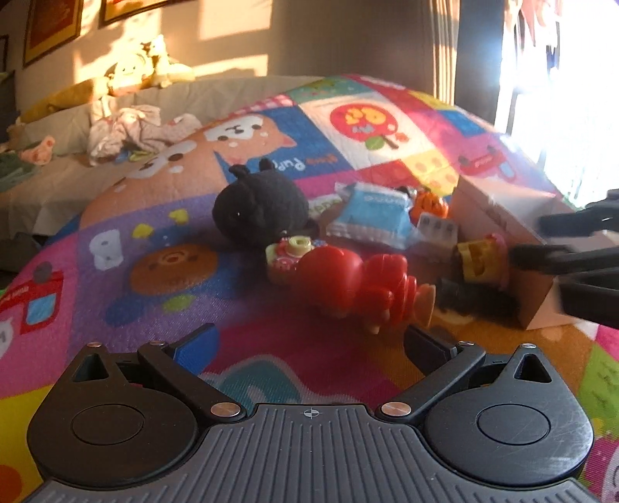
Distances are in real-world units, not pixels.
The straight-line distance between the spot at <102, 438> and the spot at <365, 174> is 43.2 cm.
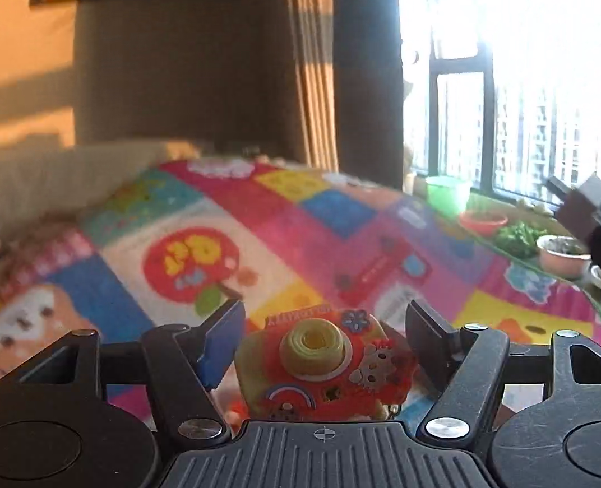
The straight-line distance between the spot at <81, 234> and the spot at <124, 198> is 10.3 cm.
